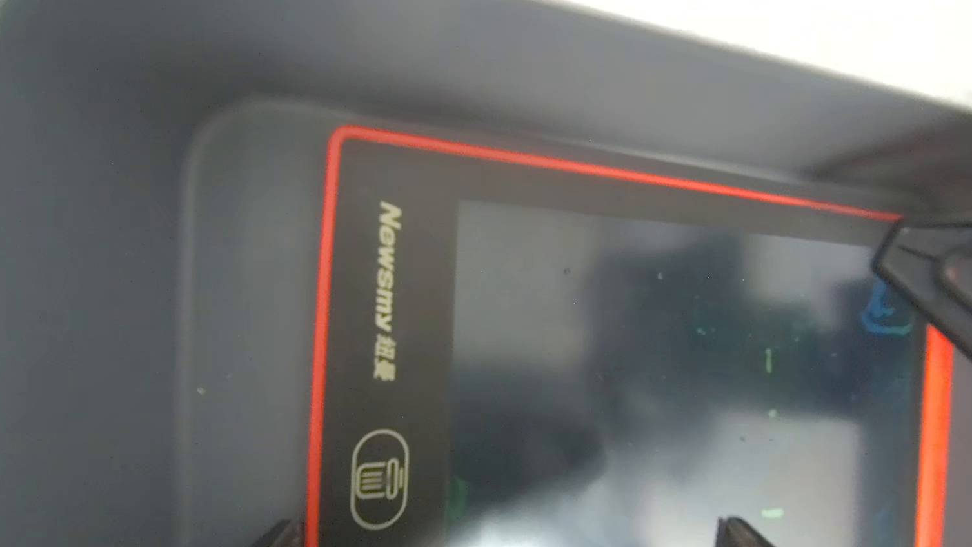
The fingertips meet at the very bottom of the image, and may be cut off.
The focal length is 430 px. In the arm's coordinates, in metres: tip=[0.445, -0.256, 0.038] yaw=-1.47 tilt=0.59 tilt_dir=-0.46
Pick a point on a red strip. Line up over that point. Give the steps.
Red strip: at (932, 475)
Going straight down, the gripper lands at: (479, 484)
Gap right in the picture ≈ 0.187 m
Gap up in the picture ≈ -0.018 m, ignoring height (the point only appears above the landing spot because of the viewpoint)
Picture right, in the arm's axes = (cos(yaw), sin(yaw)) = (cos(-1.47), sin(-1.47)) = (0.101, -0.995)
Picture up, in the arm's axes = (-sin(yaw), cos(yaw)) = (0.995, 0.101)
Move = gap right × picture right + gap up × picture up = 0.187 × (0.101, -0.995) + (-0.018) × (0.995, 0.101) = (0.001, -0.188) m
Target = tip + move = (0.445, -0.256) + (0.001, -0.188) = (0.446, -0.444) m
Length of the move = √(0.001² + (-0.188)²) = 0.188 m
Lined up before the move (within 0.02 m)? 0.188 ≥ 0.02, so no
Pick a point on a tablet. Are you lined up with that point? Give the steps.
Tablet: at (618, 355)
Going straight down, the gripper lands at: (479, 484)
Gap right in the picture ≈ 0.045 m
Gap up in the picture ≈ 0.033 m
Picture right, in the arm's axes = (cos(yaw), sin(yaw)) = (cos(-1.47), sin(-1.47)) = (0.101, -0.995)
Picture up, in the arm's axes = (-sin(yaw), cos(yaw)) = (0.995, 0.101)
Move = gap right × picture right + gap up × picture up = 0.045 × (0.101, -0.995) + 0.033 × (0.995, 0.101) = (0.037, -0.041) m
Target = tip + move = (0.445, -0.256) + (0.037, -0.041) = (0.482, -0.297) m
Length of the move = √(0.037² + (-0.041)²) = 0.055 m
Lined up (within 0.02 m)? 0.055 ≥ 0.02, so no
